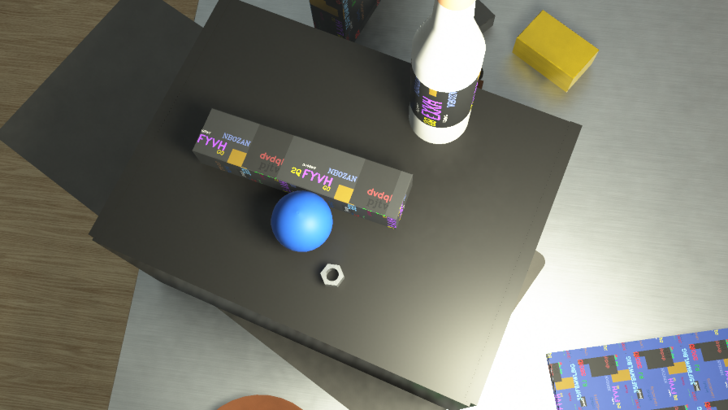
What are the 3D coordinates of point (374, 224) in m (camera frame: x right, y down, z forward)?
(0.011, 0.019, 0.684)

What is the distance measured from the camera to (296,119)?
0.721 meters

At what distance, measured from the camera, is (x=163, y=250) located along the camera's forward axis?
686 millimetres

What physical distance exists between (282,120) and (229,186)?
0.086 m

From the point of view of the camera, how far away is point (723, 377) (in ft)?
2.696

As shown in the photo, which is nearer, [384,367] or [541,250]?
[384,367]

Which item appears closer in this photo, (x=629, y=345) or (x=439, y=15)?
(x=439, y=15)

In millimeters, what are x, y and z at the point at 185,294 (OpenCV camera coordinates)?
(-223, 111, 891)

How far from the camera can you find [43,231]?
1618 mm

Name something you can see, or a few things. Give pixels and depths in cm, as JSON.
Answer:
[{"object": "block", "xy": [554, 50], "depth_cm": 92.4}, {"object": "box", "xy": [304, 167], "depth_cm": 66.7}, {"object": "ball", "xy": [301, 221], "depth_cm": 63.0}, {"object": "nut", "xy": [331, 268], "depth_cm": 66.6}]

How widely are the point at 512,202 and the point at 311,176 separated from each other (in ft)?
0.638

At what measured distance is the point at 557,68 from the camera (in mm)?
920

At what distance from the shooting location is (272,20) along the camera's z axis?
0.755m

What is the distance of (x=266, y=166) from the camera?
669 millimetres

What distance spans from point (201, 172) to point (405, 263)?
22.2 cm

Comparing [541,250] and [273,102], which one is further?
[541,250]

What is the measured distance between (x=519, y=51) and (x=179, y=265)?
0.541 meters

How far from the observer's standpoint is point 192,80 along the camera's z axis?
738 mm
